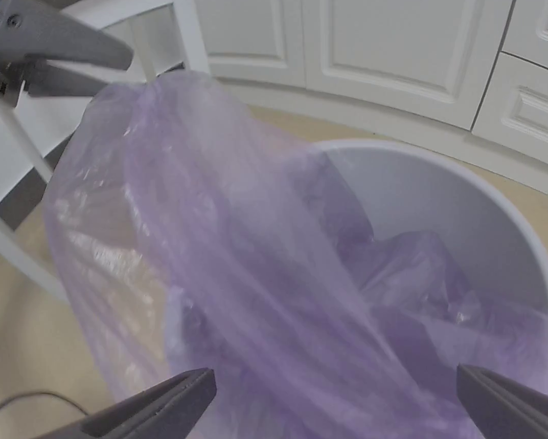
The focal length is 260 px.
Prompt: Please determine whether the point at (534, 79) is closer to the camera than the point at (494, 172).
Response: yes

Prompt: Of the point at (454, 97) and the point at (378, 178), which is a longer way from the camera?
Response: the point at (454, 97)

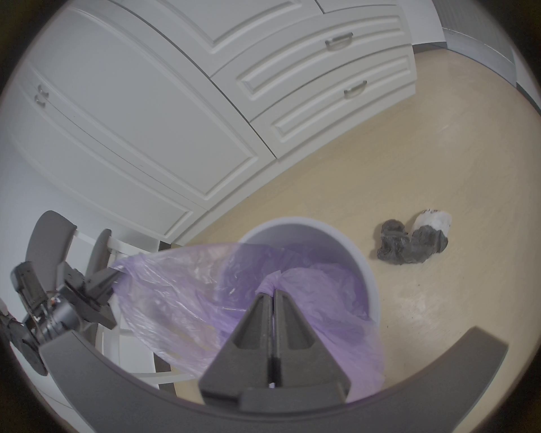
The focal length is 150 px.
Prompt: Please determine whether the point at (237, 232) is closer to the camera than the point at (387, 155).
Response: no

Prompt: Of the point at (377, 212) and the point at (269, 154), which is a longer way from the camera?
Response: the point at (269, 154)

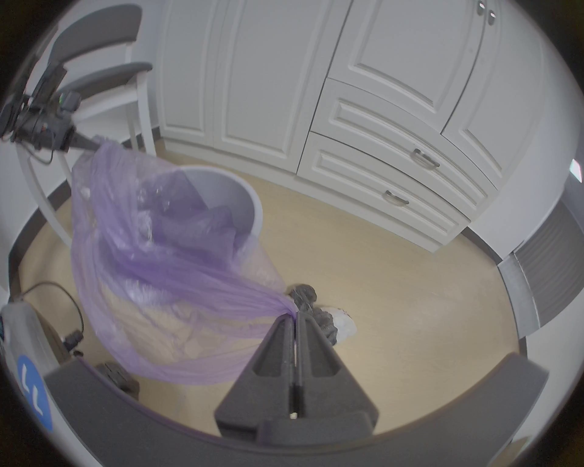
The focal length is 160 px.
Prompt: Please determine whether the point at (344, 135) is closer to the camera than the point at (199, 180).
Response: no

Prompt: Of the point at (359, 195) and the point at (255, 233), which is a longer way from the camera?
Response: the point at (359, 195)

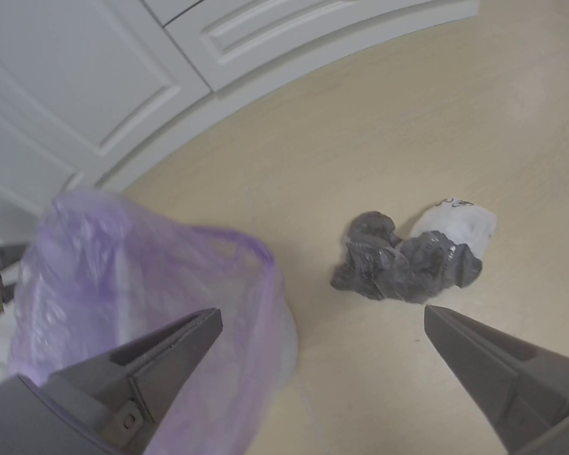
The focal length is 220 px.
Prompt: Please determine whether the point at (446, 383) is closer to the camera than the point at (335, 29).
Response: yes

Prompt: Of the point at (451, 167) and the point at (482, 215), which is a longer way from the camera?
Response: the point at (451, 167)

